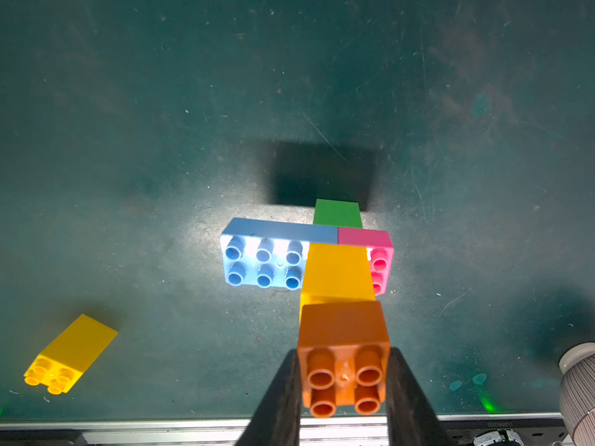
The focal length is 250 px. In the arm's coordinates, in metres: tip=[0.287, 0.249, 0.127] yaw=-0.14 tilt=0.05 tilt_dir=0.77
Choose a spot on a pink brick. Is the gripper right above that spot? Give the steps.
Pink brick: at (375, 240)
Spot straight below the gripper: (337, 366)
Error right in the image ≈ 0.024 m
Error up in the image ≈ 0.017 m
Image right, in the arm's axes = (cos(yaw), sin(yaw)) = (cos(-0.14), sin(-0.14)) = (0.990, -0.140)
Image up, in the arm's axes = (-sin(yaw), cos(yaw)) = (0.140, 0.990)
Move = error right × image right + error up × image up = 0.024 × (0.990, -0.140) + 0.017 × (0.140, 0.990) = (0.026, 0.013) m
Goal = tip + move = (0.287, 0.249) + (0.026, 0.013) = (0.313, 0.262) m
Length of the move = √(0.026² + 0.013²) = 0.029 m
Lined up (within 0.02 m)? 0.029 ≥ 0.02, so no
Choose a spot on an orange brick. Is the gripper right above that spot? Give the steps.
Orange brick: at (345, 346)
Spot straight below the gripper: (337, 366)
Error right in the image ≈ 0.003 m
Error up in the image ≈ 0.015 m
Image right, in the arm's axes = (cos(yaw), sin(yaw)) = (cos(-0.14), sin(-0.14)) = (0.990, -0.140)
Image up, in the arm's axes = (-sin(yaw), cos(yaw)) = (0.140, 0.990)
Move = error right × image right + error up × image up = 0.003 × (0.990, -0.140) + 0.015 × (0.140, 0.990) = (0.005, 0.014) m
Goal = tip + move = (0.287, 0.249) + (0.005, 0.014) = (0.292, 0.263) m
Length of the move = √(0.005² + 0.014²) = 0.015 m
Lined up (within 0.02 m)? 0.015 < 0.02, so yes
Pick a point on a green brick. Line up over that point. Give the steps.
Green brick: at (335, 213)
Spot straight below the gripper: (337, 366)
Error right in the image ≈ 0.001 m
Error up in the image ≈ 0.020 m
Image right, in the arm's axes = (cos(yaw), sin(yaw)) = (cos(-0.14), sin(-0.14)) = (0.990, -0.140)
Image up, in the arm's axes = (-sin(yaw), cos(yaw)) = (0.140, 0.990)
Move = error right × image right + error up × image up = 0.001 × (0.990, -0.140) + 0.020 × (0.140, 0.990) = (0.004, 0.020) m
Goal = tip + move = (0.287, 0.249) + (0.004, 0.020) = (0.291, 0.269) m
Length of the move = √(0.004² + 0.020²) = 0.02040 m
Lined up before moving (within 0.02 m)? 0.02040 ≥ 0.02, so no
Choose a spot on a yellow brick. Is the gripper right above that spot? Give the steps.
Yellow brick: at (64, 360)
Spot straight below the gripper: (337, 366)
Error right in the image ≈ -0.215 m
Error up in the image ≈ -0.095 m, ignoring height (the point only appears above the landing spot because of the viewpoint)
Image right, in the arm's axes = (cos(yaw), sin(yaw)) = (cos(-0.14), sin(-0.14)) = (0.990, -0.140)
Image up, in the arm's axes = (-sin(yaw), cos(yaw)) = (0.140, 0.990)
Move = error right × image right + error up × image up = -0.215 × (0.990, -0.140) + (-0.095) × (0.140, 0.990) = (-0.226, -0.064) m
Goal = tip + move = (0.287, 0.249) + (-0.226, -0.064) = (0.061, 0.185) m
Length of the move = √((-0.226)² + (-0.064)²) = 0.235 m
Lined up (within 0.02 m)? 0.235 ≥ 0.02, so no
